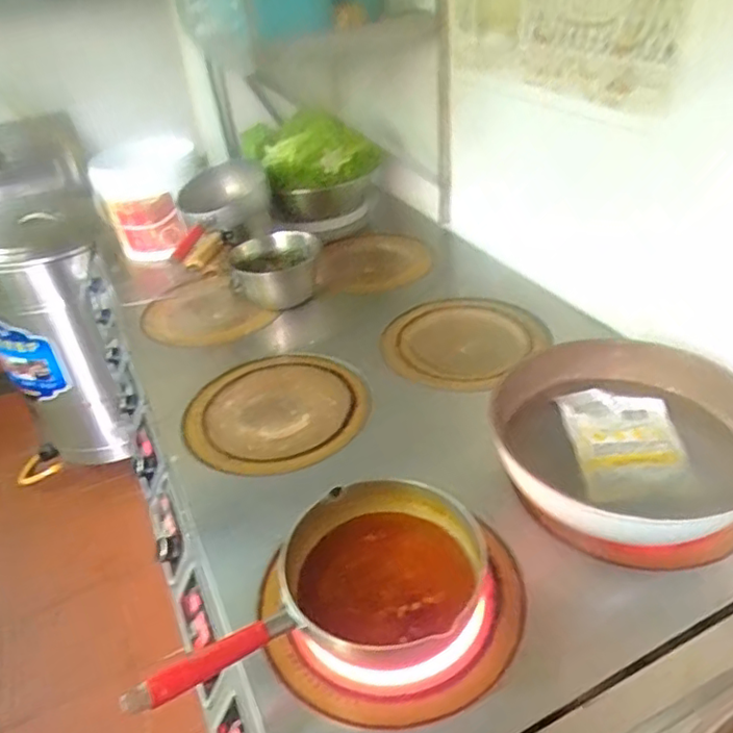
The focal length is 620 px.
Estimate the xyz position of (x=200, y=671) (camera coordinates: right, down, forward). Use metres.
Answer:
(-0.145, 0.265, 0.544)

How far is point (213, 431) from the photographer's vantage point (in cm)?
94.5

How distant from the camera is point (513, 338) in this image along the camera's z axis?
43.43 inches

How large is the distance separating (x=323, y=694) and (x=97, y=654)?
127.3 cm

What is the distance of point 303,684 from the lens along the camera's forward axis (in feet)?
1.99

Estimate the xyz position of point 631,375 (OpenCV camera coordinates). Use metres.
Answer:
(0.371, 0.012, 0.874)

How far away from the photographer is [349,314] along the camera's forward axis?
46.61 inches

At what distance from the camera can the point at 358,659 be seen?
1.960 ft

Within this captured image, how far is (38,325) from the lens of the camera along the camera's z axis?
1.75 meters

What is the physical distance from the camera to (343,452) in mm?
886

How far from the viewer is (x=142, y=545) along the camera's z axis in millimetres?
1812

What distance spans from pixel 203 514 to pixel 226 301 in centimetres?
57.6

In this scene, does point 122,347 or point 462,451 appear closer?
point 462,451

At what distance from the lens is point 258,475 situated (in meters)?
0.88

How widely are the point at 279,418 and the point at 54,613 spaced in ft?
3.98

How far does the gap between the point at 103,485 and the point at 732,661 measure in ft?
6.16

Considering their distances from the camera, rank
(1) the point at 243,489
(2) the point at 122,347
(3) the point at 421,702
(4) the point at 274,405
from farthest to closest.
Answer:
(2) the point at 122,347 > (4) the point at 274,405 > (1) the point at 243,489 > (3) the point at 421,702

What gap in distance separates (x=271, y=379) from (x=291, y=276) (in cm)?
23.6

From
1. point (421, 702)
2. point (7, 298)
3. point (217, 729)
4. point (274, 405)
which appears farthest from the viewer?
point (7, 298)

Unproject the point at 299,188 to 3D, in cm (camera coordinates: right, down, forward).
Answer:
(-15.6, -41.2, 144.8)

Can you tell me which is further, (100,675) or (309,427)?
(100,675)

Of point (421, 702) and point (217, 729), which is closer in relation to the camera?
point (421, 702)

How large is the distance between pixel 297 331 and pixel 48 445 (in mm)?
1318
